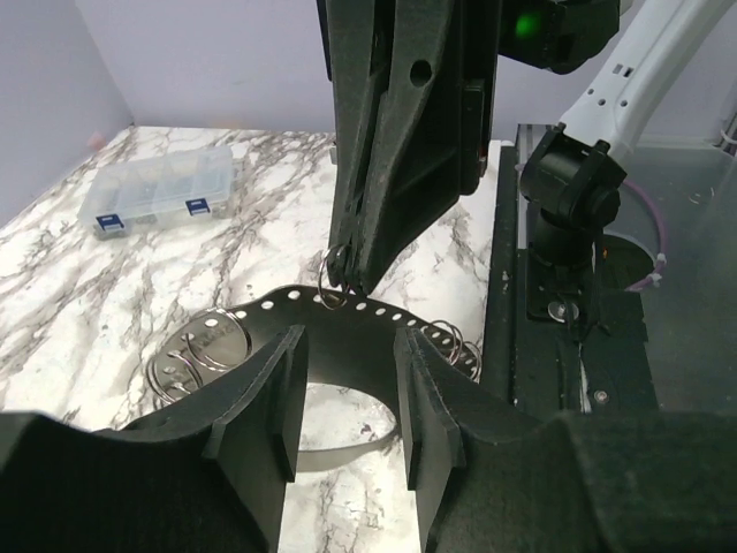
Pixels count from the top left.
3D distance between pixel (124, 190) and pixel (339, 184): 60 cm.
depth of pixel (674, 69): 38 cm.
pixel (84, 370) depth from viewpoint: 47 cm.
lens-to-pixel (700, 104) distance: 64 cm.
deeper object, pixel (305, 267) vs pixel (591, 378): Pixel (305, 267).
